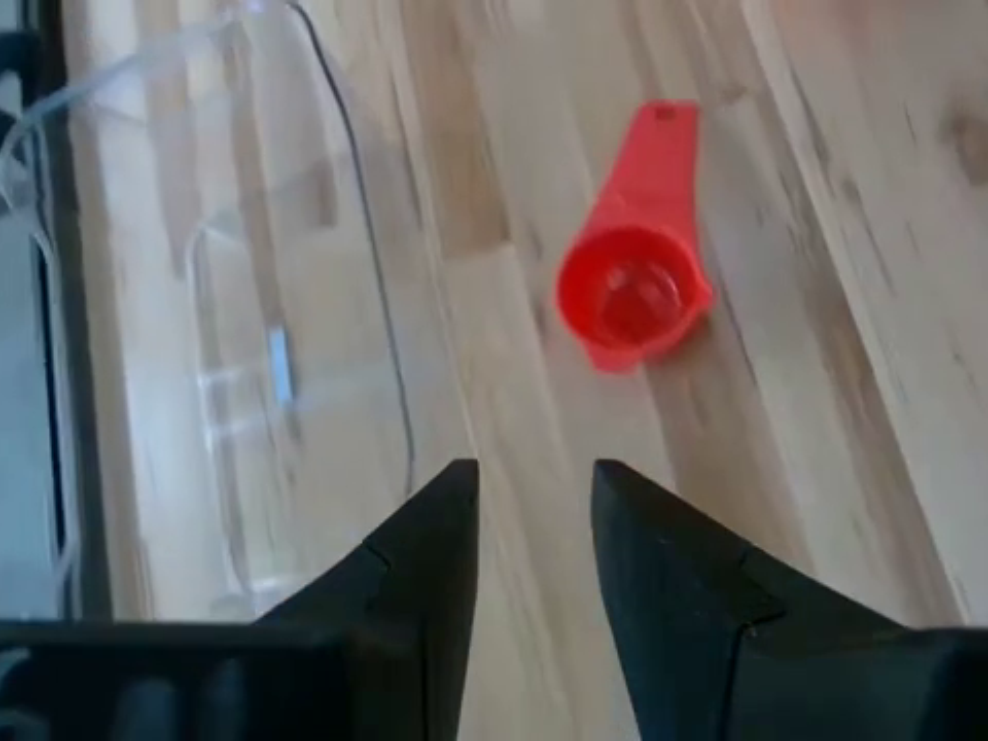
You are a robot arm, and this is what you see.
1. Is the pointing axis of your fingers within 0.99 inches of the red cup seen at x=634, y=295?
No
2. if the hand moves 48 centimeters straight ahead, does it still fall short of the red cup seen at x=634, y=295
No
